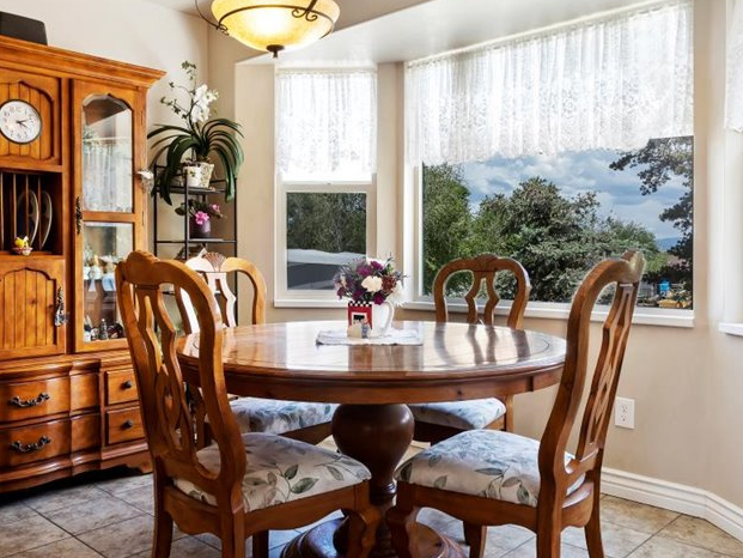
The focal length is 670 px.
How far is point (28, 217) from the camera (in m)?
2.969
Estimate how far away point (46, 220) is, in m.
3.018
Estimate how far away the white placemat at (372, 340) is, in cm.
226.6
